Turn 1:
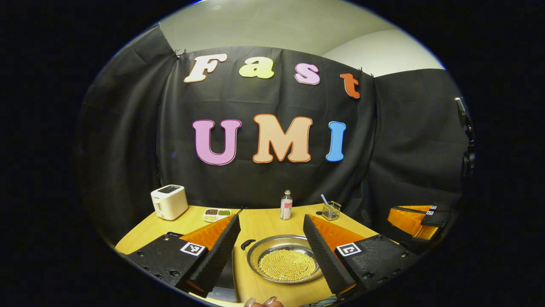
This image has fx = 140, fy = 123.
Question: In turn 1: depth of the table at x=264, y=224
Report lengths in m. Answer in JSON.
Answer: {"answer_m": 0.592}

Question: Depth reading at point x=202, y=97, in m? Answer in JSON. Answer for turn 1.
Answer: {"answer_m": 0.691}

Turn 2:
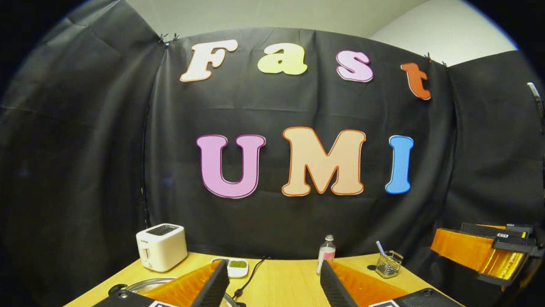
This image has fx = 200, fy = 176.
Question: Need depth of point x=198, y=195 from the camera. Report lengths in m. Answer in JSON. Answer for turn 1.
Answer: {"answer_m": 0.754}

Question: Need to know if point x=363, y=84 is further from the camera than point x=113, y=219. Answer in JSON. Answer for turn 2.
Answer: {"answer": true}

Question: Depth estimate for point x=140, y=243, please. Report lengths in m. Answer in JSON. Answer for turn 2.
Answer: {"answer_m": 0.501}

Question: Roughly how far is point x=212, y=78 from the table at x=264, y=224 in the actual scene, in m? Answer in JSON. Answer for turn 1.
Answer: {"answer_m": 1.007}

